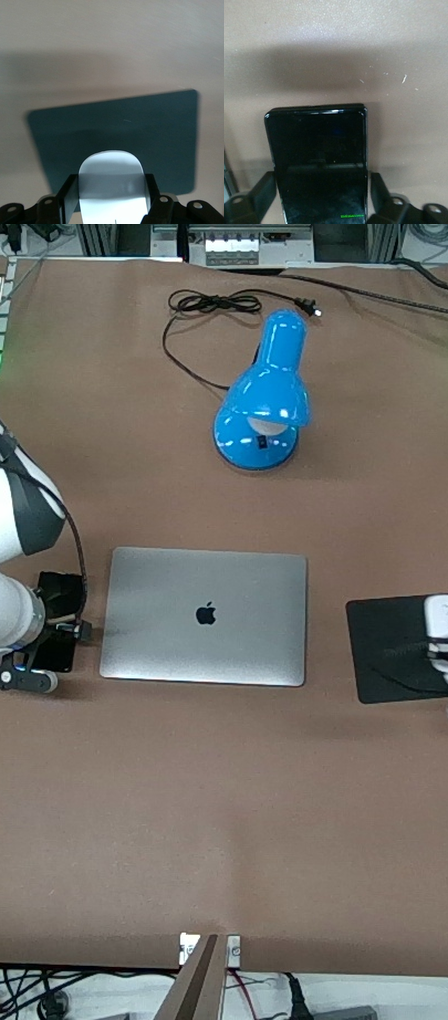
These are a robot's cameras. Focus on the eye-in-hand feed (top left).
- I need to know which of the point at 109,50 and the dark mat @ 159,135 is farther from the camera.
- The dark mat @ 159,135.
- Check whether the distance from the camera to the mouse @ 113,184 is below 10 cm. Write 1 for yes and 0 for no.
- 0
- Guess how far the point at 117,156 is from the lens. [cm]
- 15.9 cm.
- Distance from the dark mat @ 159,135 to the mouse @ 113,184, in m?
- 0.100 m.
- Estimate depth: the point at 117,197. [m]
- 0.157 m.
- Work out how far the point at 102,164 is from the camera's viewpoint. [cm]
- 15.8 cm.
